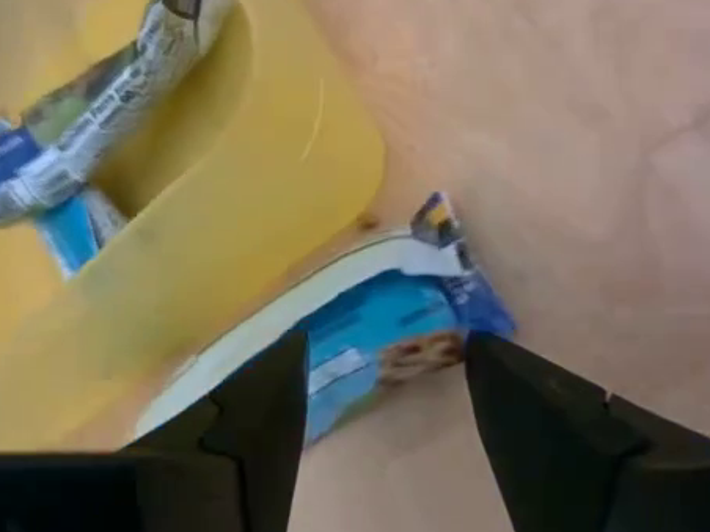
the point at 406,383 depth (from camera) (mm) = 132
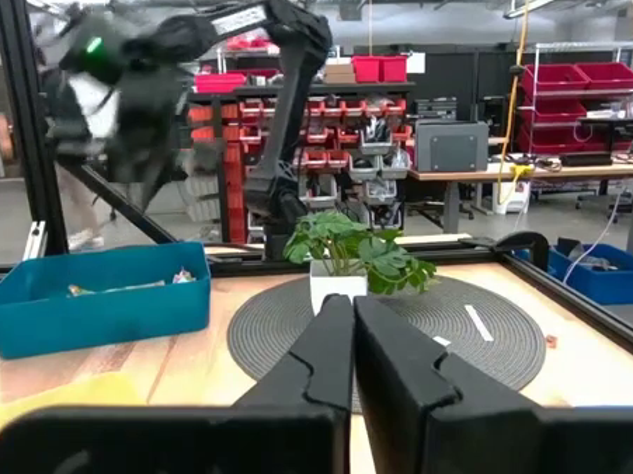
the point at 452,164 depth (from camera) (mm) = 2337
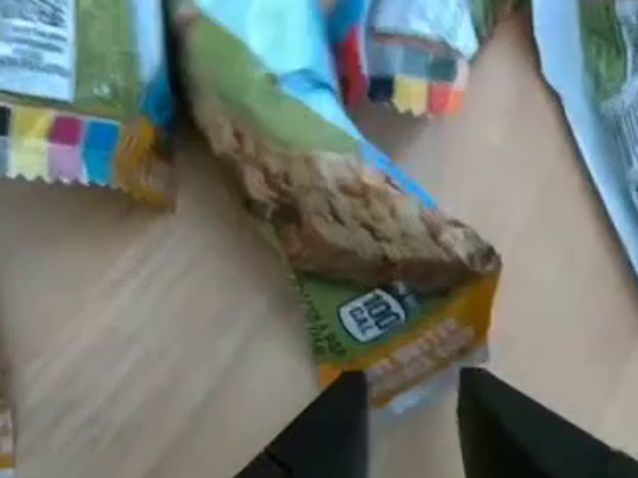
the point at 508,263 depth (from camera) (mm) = 137
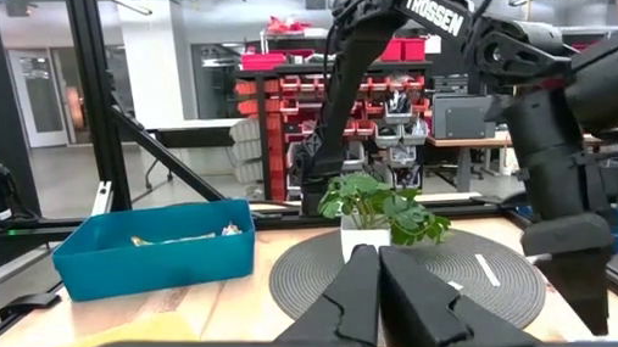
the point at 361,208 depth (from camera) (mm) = 511
